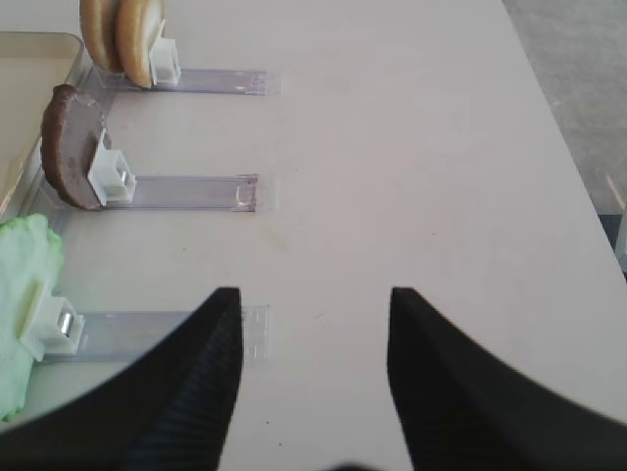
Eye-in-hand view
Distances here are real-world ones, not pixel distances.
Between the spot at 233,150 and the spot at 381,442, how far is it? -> 0.25 m
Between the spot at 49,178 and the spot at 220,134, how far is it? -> 0.15 m
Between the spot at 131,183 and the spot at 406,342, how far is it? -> 0.30 m
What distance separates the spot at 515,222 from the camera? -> 0.38 m
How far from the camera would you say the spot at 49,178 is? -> 0.29 m
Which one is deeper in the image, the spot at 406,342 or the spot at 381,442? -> The spot at 381,442
